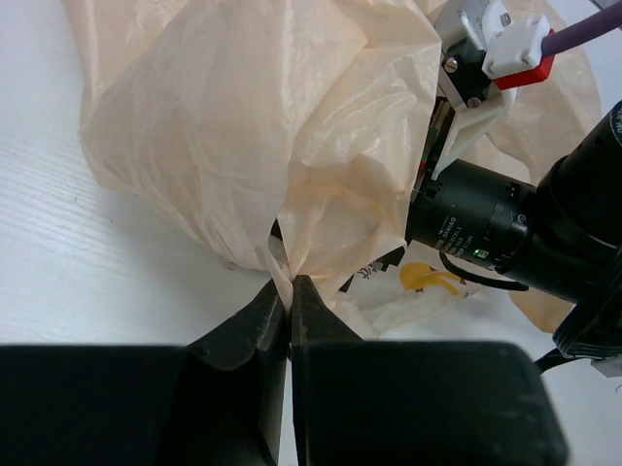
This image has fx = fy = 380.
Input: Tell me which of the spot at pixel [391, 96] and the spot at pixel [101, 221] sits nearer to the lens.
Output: Should be the spot at pixel [391, 96].
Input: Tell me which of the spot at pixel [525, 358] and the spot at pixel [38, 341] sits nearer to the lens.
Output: Should be the spot at pixel [525, 358].
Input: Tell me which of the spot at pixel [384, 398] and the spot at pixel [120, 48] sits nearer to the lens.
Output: Should be the spot at pixel [384, 398].
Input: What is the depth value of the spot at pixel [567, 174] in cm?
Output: Its depth is about 17.4 cm.
